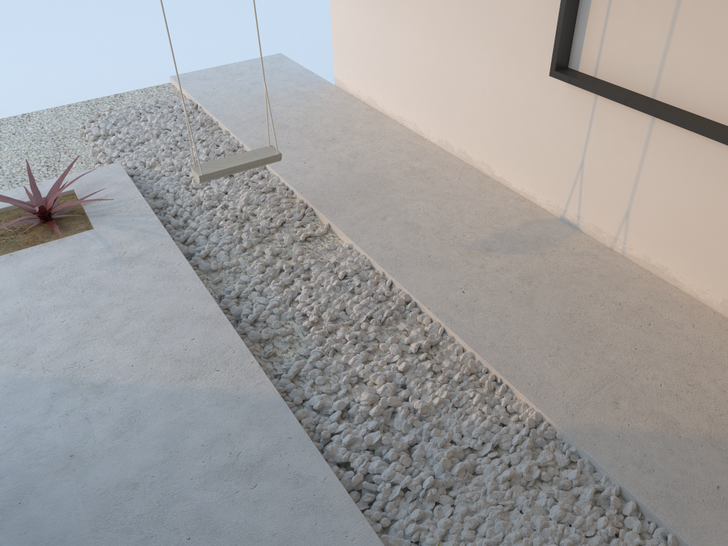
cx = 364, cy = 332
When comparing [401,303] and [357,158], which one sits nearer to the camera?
[401,303]

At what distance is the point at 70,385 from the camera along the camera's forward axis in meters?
2.52

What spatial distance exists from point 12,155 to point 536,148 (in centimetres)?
362

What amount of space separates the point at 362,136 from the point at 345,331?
2077 mm

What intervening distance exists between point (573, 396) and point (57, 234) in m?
2.82

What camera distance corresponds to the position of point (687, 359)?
8.54ft

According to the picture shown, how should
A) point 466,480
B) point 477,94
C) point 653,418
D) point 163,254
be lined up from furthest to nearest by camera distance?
point 477,94
point 163,254
point 653,418
point 466,480

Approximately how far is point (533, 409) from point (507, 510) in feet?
1.55

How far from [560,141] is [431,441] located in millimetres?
1863

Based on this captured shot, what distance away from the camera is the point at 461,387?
259 cm

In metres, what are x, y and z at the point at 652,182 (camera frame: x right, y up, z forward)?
(1.32, 0.69, 2.88)

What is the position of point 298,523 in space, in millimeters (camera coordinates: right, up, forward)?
(-208, -612, 2008)

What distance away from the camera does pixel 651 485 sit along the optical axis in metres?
2.14

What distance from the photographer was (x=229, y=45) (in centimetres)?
849

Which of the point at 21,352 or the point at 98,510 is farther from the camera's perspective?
the point at 21,352

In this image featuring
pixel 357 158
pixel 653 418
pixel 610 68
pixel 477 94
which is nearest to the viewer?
pixel 653 418

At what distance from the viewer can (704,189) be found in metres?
2.67

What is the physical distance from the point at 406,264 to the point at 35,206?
2.14m

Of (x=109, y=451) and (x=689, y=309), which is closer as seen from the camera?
(x=109, y=451)

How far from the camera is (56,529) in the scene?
2.02 meters

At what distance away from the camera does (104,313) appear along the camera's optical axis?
9.41ft

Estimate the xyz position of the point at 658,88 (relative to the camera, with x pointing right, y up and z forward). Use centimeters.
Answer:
(125, 104, 267)

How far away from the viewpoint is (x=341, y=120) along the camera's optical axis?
4635 mm
